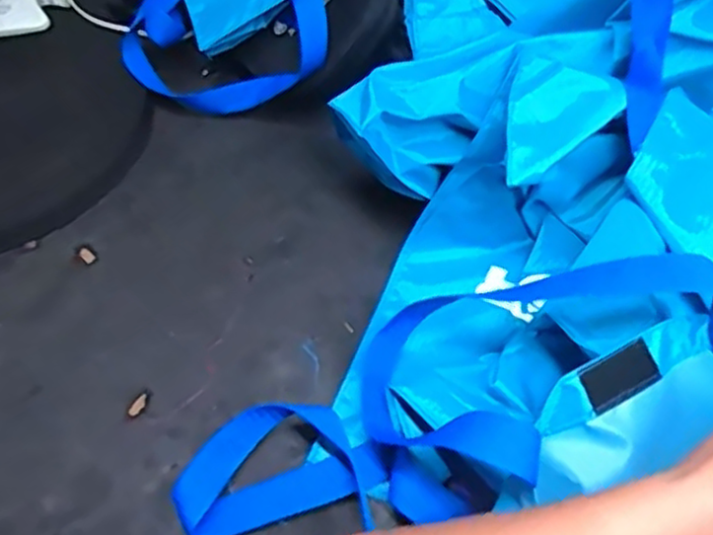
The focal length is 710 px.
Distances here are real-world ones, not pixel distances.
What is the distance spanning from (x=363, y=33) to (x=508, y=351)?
0.300 metres

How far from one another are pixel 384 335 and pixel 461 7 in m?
0.274

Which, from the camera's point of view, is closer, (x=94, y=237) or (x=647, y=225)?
(x=647, y=225)

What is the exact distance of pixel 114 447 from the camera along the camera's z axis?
1.627 ft

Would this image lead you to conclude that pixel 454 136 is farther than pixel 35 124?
No

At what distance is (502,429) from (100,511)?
26.3 centimetres

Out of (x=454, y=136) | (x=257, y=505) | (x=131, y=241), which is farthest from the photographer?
(x=131, y=241)

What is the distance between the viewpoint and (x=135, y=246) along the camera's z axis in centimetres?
60.0

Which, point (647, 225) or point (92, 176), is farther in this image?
point (92, 176)

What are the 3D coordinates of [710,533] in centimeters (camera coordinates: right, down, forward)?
(15.4, 11.5, 30.6)

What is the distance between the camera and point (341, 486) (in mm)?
457

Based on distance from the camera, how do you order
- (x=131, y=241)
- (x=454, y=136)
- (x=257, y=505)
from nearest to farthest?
(x=257, y=505) → (x=454, y=136) → (x=131, y=241)

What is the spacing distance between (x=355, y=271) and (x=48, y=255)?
0.247m

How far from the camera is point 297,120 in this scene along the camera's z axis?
0.626 m

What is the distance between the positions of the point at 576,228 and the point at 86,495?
0.390 metres

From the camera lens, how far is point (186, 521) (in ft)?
1.487

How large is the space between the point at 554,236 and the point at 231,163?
11.36 inches

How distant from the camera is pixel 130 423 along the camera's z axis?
50.5 centimetres

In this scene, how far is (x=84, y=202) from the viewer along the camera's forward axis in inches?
24.24

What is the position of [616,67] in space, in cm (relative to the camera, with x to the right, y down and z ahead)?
(18.5, -14.2, 48.1)

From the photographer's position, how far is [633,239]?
47.3 centimetres

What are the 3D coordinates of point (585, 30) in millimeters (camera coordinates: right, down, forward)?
(168, -174, 496)

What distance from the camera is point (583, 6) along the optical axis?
1.602 ft
